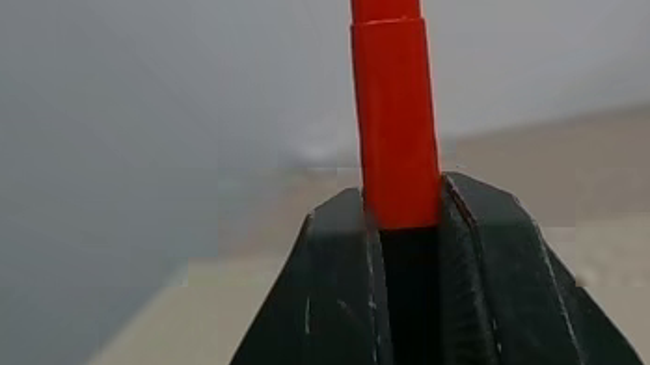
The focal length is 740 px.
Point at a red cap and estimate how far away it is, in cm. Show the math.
Location: (392, 90)
Opposite edges: (355, 105), (433, 98)
Size in the image = √((433 - 355)² + (105 - 98)²) = 78 px
Actual size ≈ 1.0 cm
Depth = focal length · actual size / size in the image = 740 · 1.0 / 78 = 9.5 cm
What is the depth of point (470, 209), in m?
0.08
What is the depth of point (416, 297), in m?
0.09
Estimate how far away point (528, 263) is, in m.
0.07
